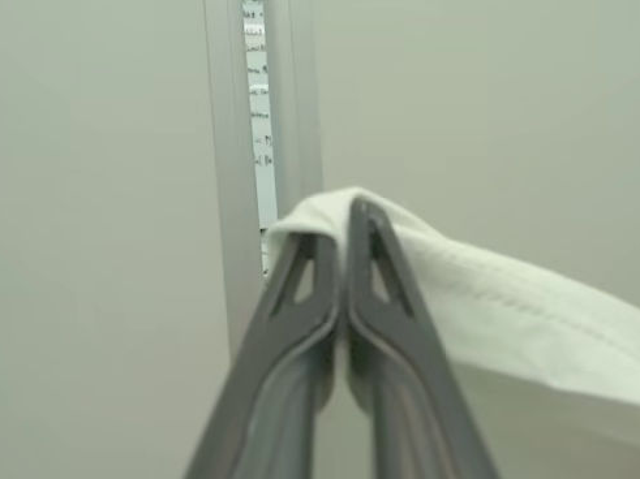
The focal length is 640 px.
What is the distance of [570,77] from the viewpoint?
0.631m

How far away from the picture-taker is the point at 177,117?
1.529 feet

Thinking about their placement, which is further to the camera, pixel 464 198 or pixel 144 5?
pixel 464 198

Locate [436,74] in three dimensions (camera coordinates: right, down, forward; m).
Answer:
(0.105, -0.150, 0.565)

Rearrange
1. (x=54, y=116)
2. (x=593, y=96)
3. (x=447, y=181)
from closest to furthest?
(x=54, y=116), (x=447, y=181), (x=593, y=96)

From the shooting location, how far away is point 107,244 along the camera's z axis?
0.440 meters

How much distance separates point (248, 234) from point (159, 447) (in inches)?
6.37

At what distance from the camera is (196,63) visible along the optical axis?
1.548 ft

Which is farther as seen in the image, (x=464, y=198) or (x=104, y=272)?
(x=464, y=198)

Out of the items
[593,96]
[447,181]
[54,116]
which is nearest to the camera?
[54,116]

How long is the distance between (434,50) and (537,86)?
0.122 metres

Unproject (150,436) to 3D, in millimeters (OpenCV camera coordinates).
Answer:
(-116, 135, 446)

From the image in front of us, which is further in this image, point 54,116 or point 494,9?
point 494,9

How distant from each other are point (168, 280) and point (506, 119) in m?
0.347

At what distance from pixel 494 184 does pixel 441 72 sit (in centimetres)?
11.5

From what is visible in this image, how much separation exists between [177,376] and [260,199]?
0.143m

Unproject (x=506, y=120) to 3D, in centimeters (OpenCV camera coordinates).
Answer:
(17.6, -11.4, 59.5)

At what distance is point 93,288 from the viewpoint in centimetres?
43.4

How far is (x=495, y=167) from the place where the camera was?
58.8 centimetres

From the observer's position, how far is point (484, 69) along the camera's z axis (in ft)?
1.927

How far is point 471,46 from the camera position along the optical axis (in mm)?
582

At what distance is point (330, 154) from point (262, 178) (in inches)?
2.47

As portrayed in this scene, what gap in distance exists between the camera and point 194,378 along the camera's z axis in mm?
461
